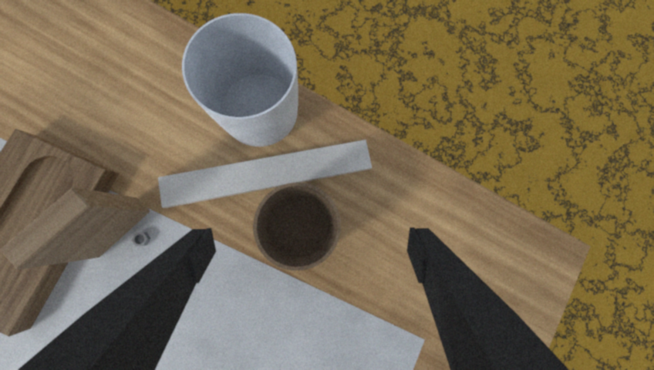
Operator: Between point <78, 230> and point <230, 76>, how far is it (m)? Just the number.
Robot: 0.140
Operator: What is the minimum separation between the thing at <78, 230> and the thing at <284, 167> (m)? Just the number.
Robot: 0.011
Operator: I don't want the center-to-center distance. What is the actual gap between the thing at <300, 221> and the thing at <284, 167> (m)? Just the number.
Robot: 0.007
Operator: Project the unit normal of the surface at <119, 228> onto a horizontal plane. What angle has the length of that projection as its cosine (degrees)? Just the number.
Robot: 0
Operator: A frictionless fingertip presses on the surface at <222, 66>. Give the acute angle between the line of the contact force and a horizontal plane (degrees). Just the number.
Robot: 2
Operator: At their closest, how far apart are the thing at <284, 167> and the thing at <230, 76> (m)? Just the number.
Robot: 0.010
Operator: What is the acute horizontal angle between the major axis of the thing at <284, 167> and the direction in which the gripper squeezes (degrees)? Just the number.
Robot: 11
